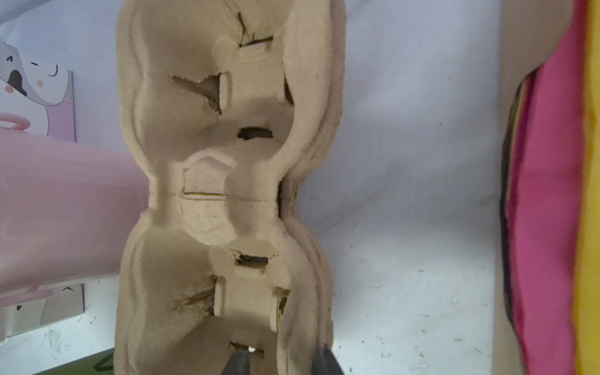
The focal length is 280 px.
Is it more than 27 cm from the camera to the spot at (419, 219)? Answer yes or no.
No.
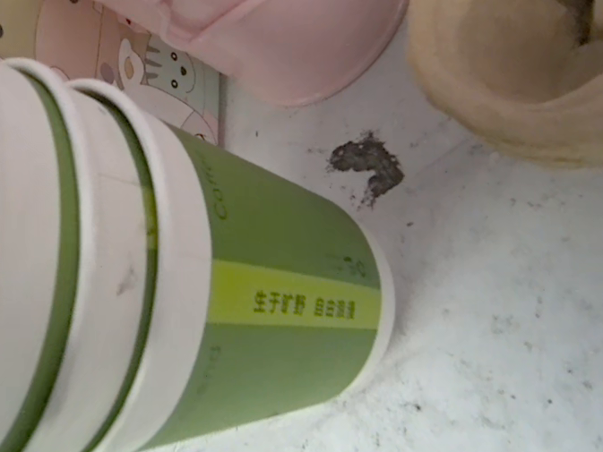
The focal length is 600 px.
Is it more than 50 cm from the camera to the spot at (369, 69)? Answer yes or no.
No.
